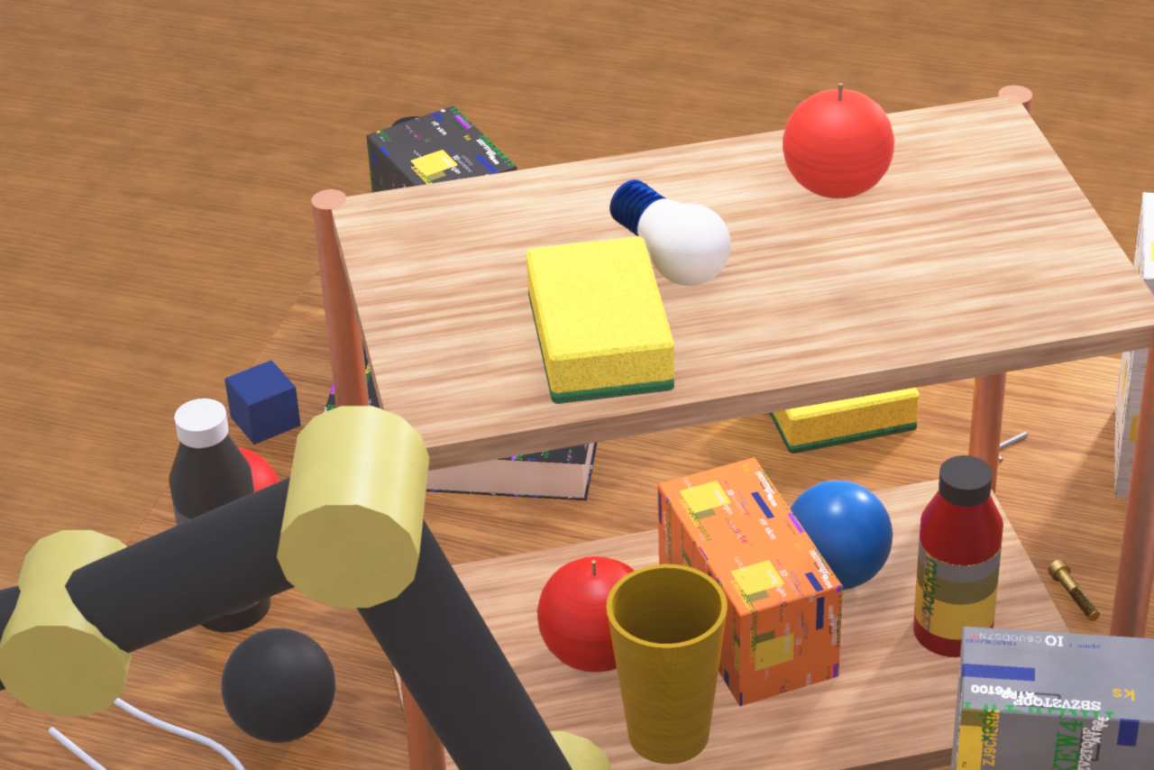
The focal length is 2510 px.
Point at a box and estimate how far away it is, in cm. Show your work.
Location: (755, 578)
Endpoints: (695, 474), (810, 684)
Size in the image = √((810 - 695)² + (684 - 474)²) = 239 px
Physical size ≈ 14.4 cm
Distance = focal length × physical size / size in the image = 2510 × 14.4 / 239 = 151.2 cm
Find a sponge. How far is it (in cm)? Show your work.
Location: (599, 320)
Endpoints: (536, 327), (664, 312)
Size in the image = √((664 - 536)² + (327 - 312)²) = 129 px
Physical size ≈ 6.4 cm
Distance = focal length × physical size / size in the image = 2510 × 6.4 / 129 = 124.5 cm
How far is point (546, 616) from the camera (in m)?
1.468
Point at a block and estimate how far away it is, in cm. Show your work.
Location: (262, 402)
Endpoints: (249, 369), (276, 434)
Size in the image = √((276 - 249)² + (434 - 369)²) = 70 px
Physical size ≈ 4.7 cm
Distance = focal length × physical size / size in the image = 2510 × 4.7 / 70 = 168.5 cm
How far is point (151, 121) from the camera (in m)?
3.527
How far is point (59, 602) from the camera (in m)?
1.204
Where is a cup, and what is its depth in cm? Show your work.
Location: (667, 673)
Endpoints: (616, 664), (718, 664)
Size in the image = 718 - 616 = 102 px
Physical size ≈ 5.7 cm
Distance = focal length × physical size / size in the image = 2510 × 5.7 / 102 = 140.3 cm
